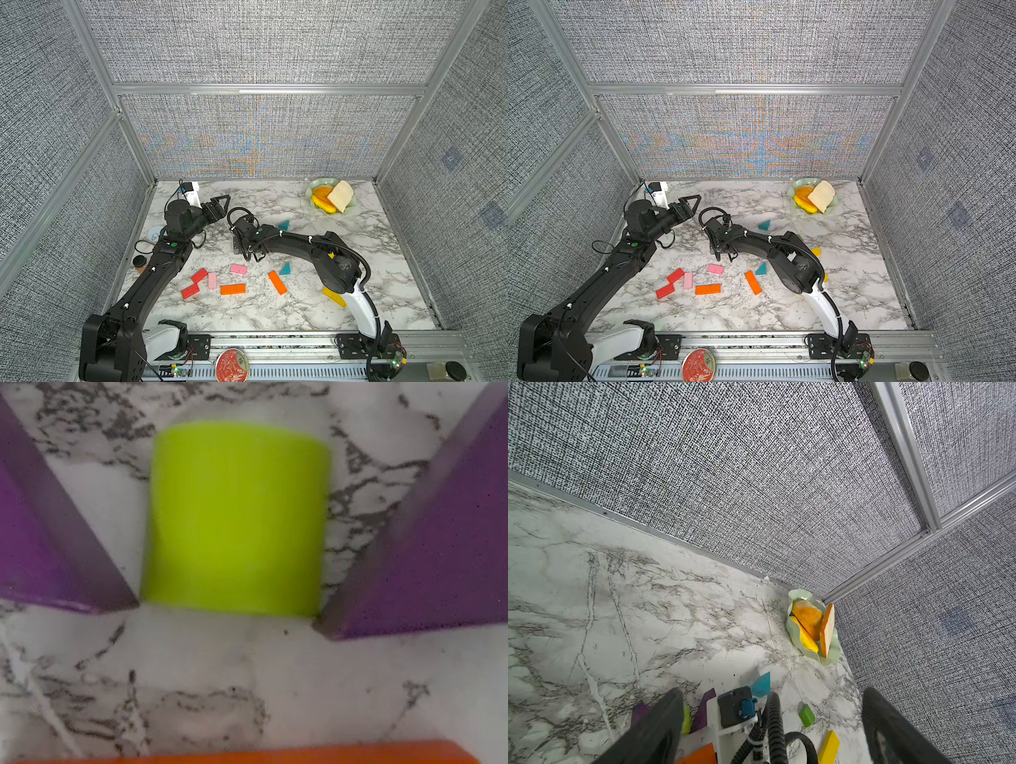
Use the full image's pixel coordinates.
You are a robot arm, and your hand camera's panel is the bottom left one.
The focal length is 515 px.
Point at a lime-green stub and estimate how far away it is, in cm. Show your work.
Position in the image: (239, 518)
Edge pixels: (148, 509), (326, 525)
Size in pixels = √((326 - 148)² + (525 - 509)²) = 179 px
Real size ≈ 3.3 cm
Distance = focal length × real size / size in pixels = 515 × 3.3 / 179 = 9.5 cm
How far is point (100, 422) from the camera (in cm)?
10.6
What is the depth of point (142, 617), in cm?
10.4
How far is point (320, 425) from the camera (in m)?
0.103
